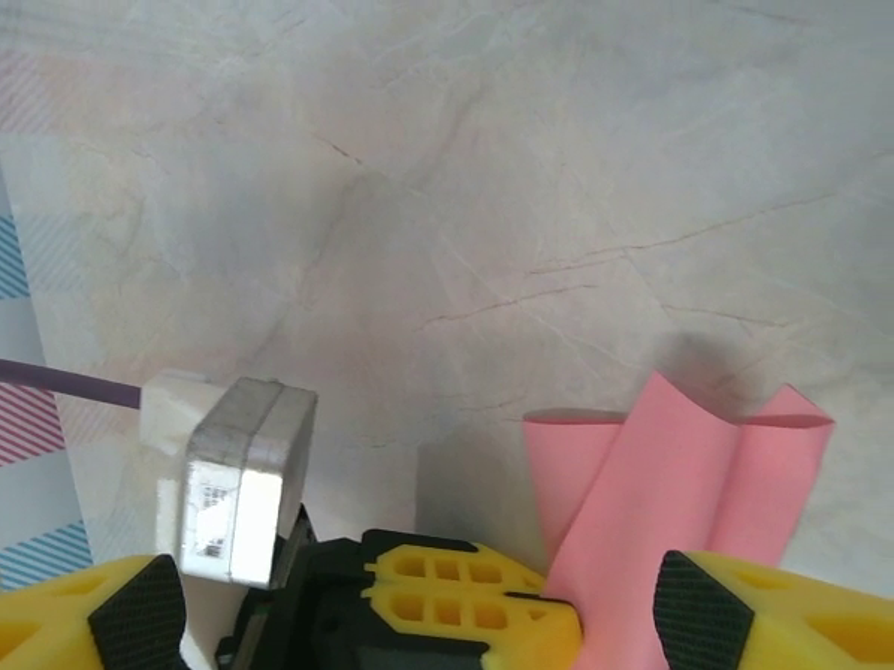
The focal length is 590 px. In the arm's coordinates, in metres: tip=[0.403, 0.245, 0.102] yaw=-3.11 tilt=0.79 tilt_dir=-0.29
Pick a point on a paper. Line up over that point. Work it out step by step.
Paper: at (686, 479)
Going straight down, the gripper lands at: (651, 435)
Error right in the picture ≈ 0.010 m
Error up in the picture ≈ -0.010 m
Picture right, in the arm's axes = (cos(yaw), sin(yaw)) = (cos(-3.11), sin(-3.11)) = (-1.000, -0.032)
Picture up, in the arm's axes = (-sin(yaw), cos(yaw)) = (0.032, -1.000)
Move = error right × picture right + error up × picture up = 0.010 × (-1.000, -0.032) + (-0.010) × (0.032, -1.000) = (-0.010, 0.010) m
New position = tip + move = (0.403, 0.245) + (-0.010, 0.010) = (0.393, 0.255) m
Distance to move = √((-0.010)² + 0.010²) = 0.014 m
Already lined up (within 0.02 m)? 0.014 < 0.02, so yes
